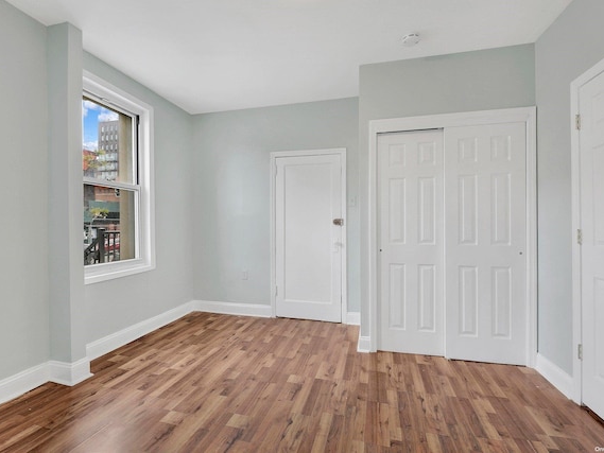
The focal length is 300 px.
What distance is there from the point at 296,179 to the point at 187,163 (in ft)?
5.10

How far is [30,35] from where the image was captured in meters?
2.20

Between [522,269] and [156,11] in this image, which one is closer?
[156,11]

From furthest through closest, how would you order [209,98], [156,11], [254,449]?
[209,98]
[156,11]
[254,449]

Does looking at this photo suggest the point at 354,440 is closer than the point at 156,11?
Yes

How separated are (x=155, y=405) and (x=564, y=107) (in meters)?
3.59

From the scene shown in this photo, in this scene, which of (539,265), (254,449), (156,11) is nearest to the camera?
(254,449)

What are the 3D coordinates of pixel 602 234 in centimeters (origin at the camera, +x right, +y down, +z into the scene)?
(184, 5, 188)

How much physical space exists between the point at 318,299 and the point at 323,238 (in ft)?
2.60

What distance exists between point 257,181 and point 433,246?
2.33m

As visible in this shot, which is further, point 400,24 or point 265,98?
point 265,98

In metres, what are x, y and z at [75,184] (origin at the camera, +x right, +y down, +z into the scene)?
(-1.79, -0.34, 2.33)

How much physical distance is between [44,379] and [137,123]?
2624 mm

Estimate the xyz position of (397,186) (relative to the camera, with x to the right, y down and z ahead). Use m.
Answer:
(0.91, -0.39, 2.90)

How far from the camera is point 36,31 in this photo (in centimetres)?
225

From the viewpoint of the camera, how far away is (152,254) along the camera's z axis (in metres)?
3.45

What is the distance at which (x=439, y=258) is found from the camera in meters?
2.81

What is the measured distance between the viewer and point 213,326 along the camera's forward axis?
360 centimetres

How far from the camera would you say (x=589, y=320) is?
1.99 m

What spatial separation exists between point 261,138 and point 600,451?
3.97 m

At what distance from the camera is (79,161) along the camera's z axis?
2.36 m

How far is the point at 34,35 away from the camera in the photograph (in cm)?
223

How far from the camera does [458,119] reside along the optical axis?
107 inches
